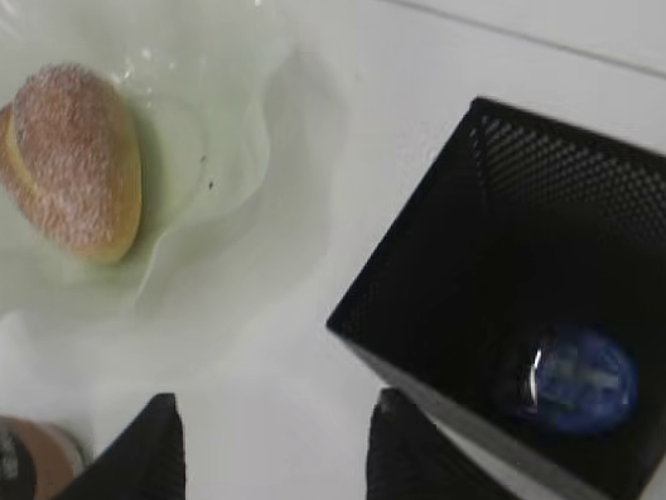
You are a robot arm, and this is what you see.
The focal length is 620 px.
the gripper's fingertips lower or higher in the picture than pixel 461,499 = Higher.
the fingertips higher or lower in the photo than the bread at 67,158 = Lower.
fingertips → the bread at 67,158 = 7.7 inches.
